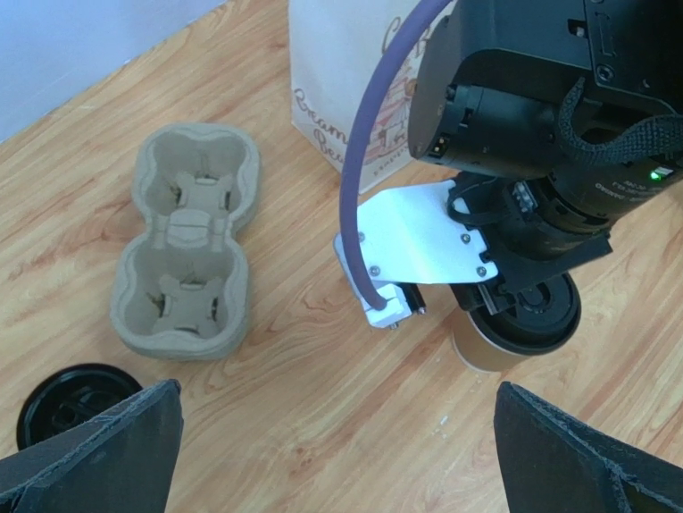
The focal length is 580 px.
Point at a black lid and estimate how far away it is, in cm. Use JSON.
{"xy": [84, 390], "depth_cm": 40.9}
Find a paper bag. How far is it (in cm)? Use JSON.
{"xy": [342, 29], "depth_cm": 43.3}
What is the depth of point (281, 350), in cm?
51.2
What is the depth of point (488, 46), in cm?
19.7
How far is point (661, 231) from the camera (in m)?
0.586
